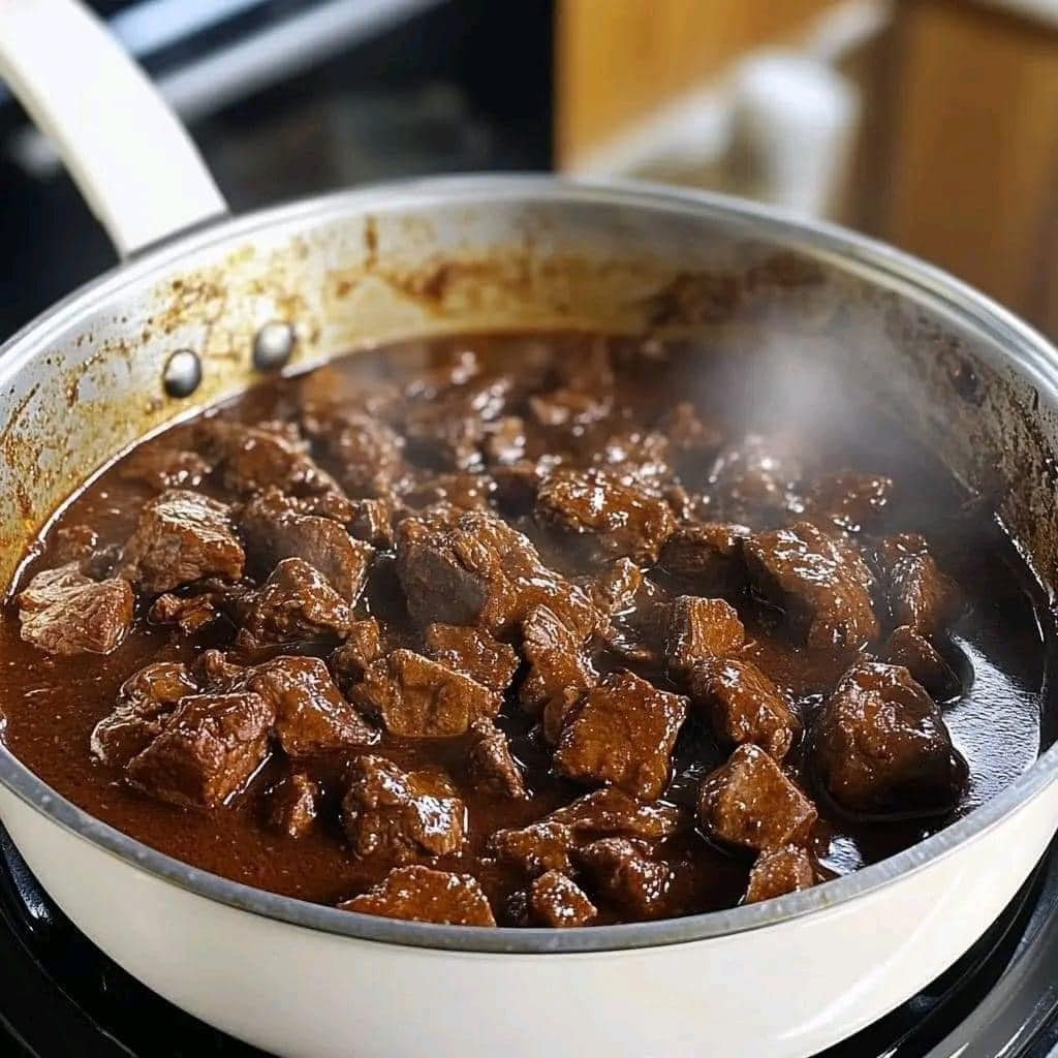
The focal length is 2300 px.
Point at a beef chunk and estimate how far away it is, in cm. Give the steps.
Location: (481, 574)
Edge pixels: (397, 547), (596, 613)
Span in the image = √((596 − 397)² + (613 − 547)²) = 210 px
Physical span ≈ 5.2 cm
Depth = focal length × physical span / span in the image = 2300 × 5.2 / 210 = 57.0 cm
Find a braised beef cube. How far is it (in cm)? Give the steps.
Location: (885, 746)
Edge pixels: (840, 680), (935, 813)
Span in the image = √((935 − 840)² + (813 − 680)²) = 163 px
Physical span ≈ 3.8 cm
Depth = focal length × physical span / span in the image = 2300 × 3.8 / 163 = 53.6 cm
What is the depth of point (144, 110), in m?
0.645
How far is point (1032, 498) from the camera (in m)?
0.611
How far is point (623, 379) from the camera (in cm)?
69.3
